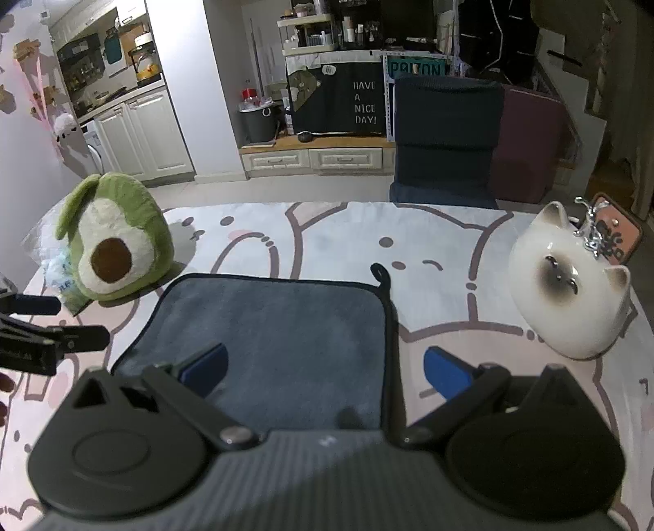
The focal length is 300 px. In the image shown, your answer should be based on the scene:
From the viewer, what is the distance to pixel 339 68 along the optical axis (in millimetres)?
1536

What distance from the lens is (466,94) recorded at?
2.574 ft

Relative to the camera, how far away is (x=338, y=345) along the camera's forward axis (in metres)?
0.301

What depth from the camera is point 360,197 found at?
1815 millimetres

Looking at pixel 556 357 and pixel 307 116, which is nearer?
pixel 556 357

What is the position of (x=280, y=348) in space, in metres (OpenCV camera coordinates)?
(-0.047, 0.073, 0.305)

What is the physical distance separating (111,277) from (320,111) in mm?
1823

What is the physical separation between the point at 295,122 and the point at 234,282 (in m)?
1.843

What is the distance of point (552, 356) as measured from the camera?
0.262 metres

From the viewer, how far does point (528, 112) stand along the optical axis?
3.855ft

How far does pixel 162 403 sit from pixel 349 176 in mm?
2076

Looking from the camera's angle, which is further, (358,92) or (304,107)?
(304,107)

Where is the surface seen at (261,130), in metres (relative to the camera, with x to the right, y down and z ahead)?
(-0.452, -1.026, 1.918)

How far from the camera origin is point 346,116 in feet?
5.831

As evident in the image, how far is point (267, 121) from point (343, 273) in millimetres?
1892

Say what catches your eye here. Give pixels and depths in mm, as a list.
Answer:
- white ceramic cat [568, 281]: 230 mm

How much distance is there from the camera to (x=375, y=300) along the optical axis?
1.100ft
